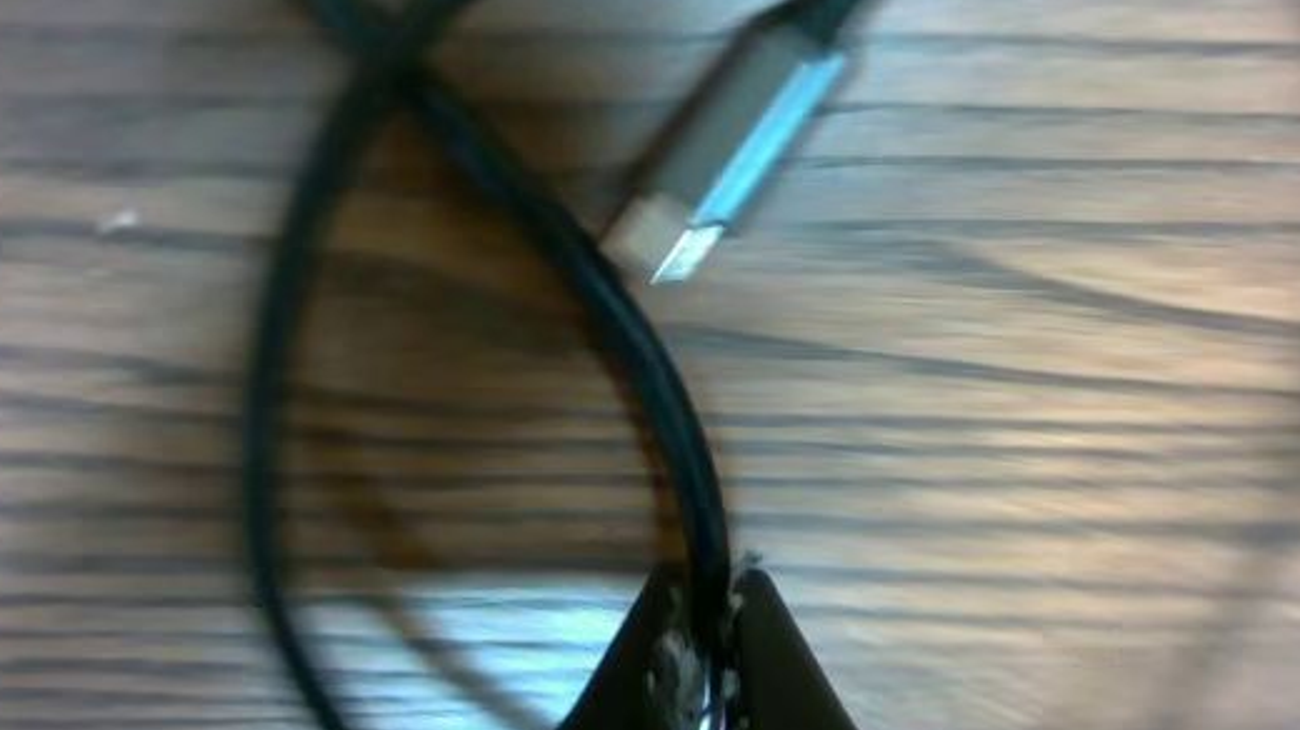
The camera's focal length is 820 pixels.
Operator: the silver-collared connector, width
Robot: 12 millimeters.
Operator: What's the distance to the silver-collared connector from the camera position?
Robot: 87 millimeters.
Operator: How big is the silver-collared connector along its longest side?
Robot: 32 millimeters.
